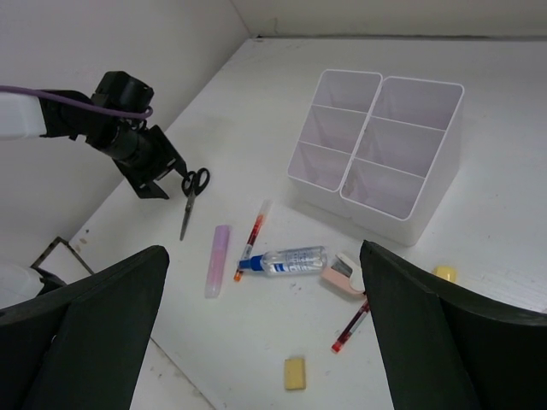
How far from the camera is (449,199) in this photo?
1.433ft

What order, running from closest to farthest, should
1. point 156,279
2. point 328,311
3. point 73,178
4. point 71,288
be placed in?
point 71,288
point 156,279
point 328,311
point 73,178

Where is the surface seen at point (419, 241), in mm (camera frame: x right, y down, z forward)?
(182, 43, 425)

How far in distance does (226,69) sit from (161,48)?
0.166 m

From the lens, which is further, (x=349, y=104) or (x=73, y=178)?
(x=73, y=178)

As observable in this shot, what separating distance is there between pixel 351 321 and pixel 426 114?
0.265 m

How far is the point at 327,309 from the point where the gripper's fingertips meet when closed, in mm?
306

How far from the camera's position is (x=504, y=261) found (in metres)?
0.372

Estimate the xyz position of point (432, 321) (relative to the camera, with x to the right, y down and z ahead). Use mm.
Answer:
(38, 28, 82)

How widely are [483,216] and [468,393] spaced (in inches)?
15.80

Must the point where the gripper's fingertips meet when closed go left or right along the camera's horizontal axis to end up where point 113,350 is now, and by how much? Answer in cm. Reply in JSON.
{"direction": "left", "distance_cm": 4.3}

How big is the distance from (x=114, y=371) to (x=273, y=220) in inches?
17.46

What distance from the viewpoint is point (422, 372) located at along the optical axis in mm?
87

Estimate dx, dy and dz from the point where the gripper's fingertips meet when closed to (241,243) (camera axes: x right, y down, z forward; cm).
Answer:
(-4.9, 3.8, 39.4)

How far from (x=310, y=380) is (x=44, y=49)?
0.752 metres

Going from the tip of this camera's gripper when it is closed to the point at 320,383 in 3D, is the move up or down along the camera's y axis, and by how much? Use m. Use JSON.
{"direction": "down", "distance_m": 0.182}

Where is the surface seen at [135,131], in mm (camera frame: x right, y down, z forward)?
(-225, -123, 542)

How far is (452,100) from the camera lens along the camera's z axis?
1.227ft

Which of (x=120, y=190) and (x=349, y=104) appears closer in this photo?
(x=349, y=104)

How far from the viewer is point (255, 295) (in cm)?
48.0

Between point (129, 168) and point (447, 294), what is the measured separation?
0.583 meters

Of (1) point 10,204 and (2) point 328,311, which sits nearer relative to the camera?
(2) point 328,311

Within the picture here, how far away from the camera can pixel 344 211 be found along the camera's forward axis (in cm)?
46.8

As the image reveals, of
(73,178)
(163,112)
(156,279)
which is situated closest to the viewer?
(156,279)

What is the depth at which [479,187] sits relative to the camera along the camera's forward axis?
429 mm

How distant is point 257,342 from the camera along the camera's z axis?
1.447ft

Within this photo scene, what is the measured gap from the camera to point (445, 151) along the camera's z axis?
1.231 feet
